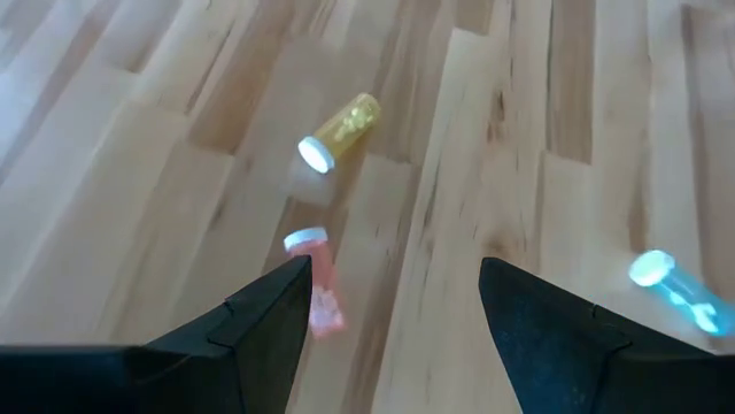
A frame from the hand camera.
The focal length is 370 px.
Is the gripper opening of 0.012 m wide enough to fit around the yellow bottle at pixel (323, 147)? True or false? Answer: False.
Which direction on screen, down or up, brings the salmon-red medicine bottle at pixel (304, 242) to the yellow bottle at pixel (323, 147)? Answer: up
